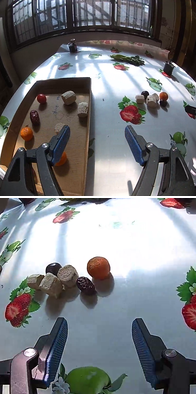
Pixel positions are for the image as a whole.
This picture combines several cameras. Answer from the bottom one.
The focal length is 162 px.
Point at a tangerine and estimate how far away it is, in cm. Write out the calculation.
Pixel: (98, 267)
Opposite edges: (86, 268), (110, 268)
Apparent size = 110 − 86 = 24 px
True size ≈ 3.1 cm
Distance from the camera = focal length × true size / apparent size = 162 × 3.1 / 24 = 20.9 cm
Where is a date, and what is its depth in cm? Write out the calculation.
Pixel: (85, 283)
Opposite edges: (80, 277), (91, 295)
Apparent size = √((91 − 80)² + (295 − 277)²) = 21 px
True size ≈ 2.8 cm
Distance from the camera = focal length × true size / apparent size = 162 × 2.8 / 21 = 21.6 cm
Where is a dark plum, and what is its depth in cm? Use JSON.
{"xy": [53, 268], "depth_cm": 23.8}
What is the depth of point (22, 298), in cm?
24.6
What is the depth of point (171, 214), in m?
0.271
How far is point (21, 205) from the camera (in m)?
0.633
